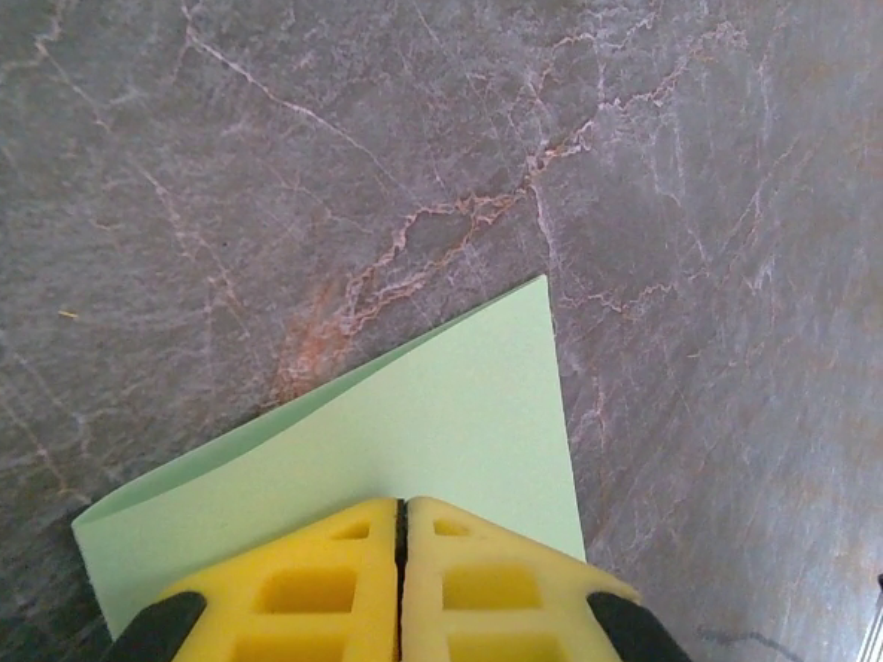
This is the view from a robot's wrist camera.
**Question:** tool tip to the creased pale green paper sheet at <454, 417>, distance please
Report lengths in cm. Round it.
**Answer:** 2

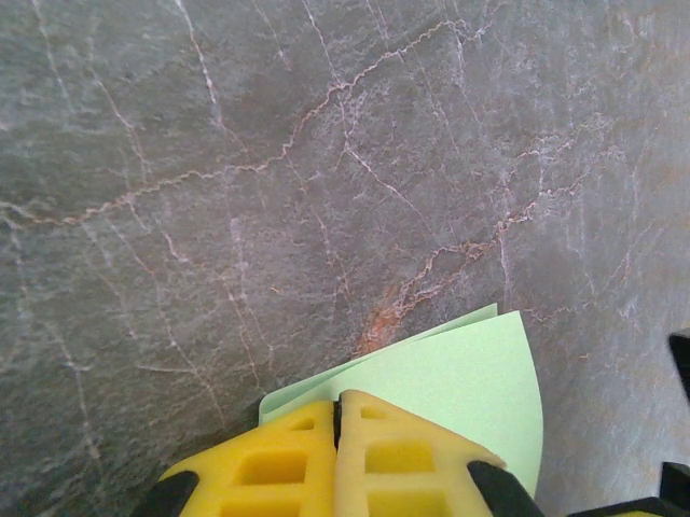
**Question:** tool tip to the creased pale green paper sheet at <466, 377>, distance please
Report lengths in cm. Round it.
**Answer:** 5

